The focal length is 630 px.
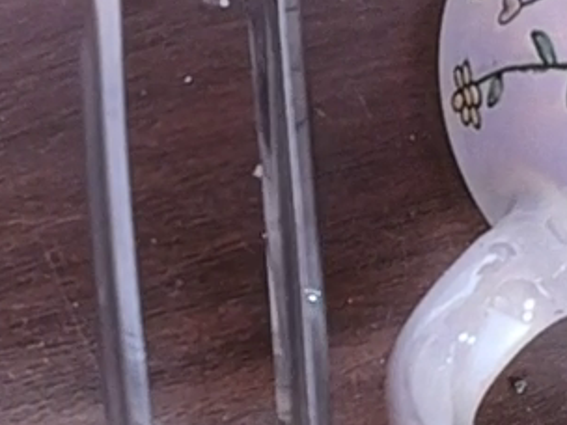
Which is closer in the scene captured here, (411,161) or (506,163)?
(506,163)

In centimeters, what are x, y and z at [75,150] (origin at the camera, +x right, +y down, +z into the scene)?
(-3.8, -1.2, 11.3)

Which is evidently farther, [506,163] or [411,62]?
[411,62]

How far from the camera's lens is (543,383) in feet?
0.440

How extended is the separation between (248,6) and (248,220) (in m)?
0.041

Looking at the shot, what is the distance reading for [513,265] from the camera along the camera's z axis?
3.43 inches

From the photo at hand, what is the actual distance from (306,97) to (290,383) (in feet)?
0.182

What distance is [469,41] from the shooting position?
0.331ft

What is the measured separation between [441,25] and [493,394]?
0.261 ft

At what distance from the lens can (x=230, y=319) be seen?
11.9 centimetres

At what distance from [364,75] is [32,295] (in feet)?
0.252

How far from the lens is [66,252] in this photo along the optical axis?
113mm

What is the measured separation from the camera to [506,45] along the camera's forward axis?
89mm

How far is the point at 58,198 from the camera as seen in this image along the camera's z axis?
0.369 ft

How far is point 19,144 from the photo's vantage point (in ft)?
0.363

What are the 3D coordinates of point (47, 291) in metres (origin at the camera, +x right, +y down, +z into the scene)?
(-0.044, 0.015, 0.113)

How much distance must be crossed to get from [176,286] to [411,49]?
6.6cm

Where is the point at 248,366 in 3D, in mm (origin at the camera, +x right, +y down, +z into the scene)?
(-7, 30, 121)

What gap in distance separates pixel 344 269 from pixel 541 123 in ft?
0.173

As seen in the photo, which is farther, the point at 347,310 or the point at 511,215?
the point at 347,310

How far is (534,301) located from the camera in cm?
8.6
